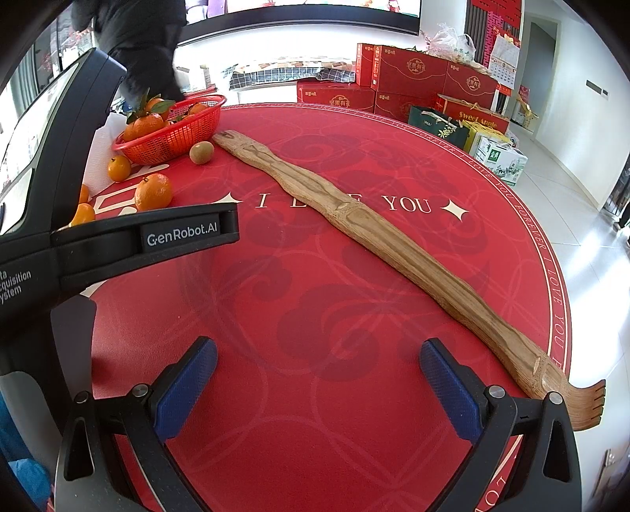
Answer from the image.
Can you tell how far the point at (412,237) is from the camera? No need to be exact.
Around 16 centimetres.
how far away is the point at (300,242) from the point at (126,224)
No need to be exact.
It's about 11 centimetres.
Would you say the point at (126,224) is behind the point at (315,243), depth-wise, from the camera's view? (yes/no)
No.
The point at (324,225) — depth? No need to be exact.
Around 17 centimetres.
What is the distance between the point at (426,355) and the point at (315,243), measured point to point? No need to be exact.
Approximately 10 centimetres.
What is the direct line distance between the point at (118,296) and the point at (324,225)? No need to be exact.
It's about 16 centimetres.
